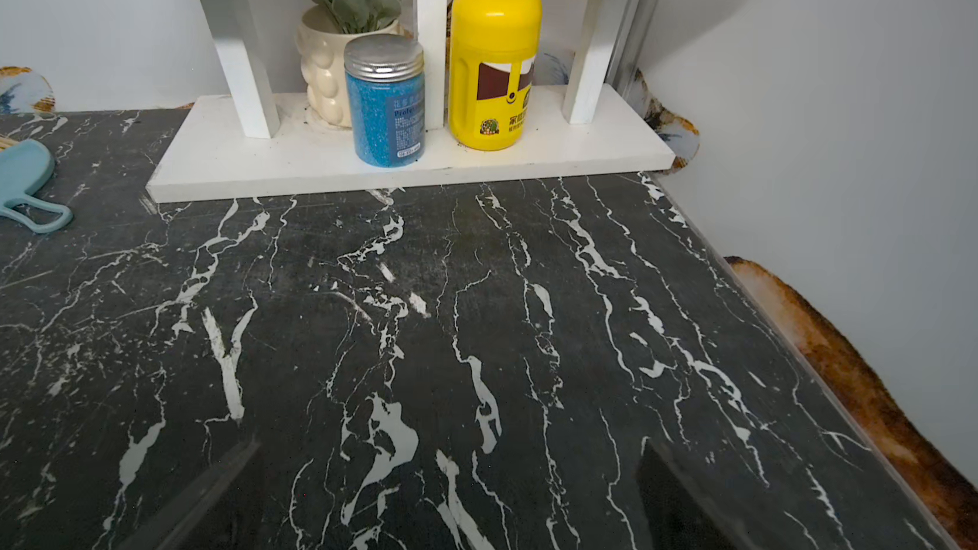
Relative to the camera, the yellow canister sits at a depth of 29cm.
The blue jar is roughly 6cm across.
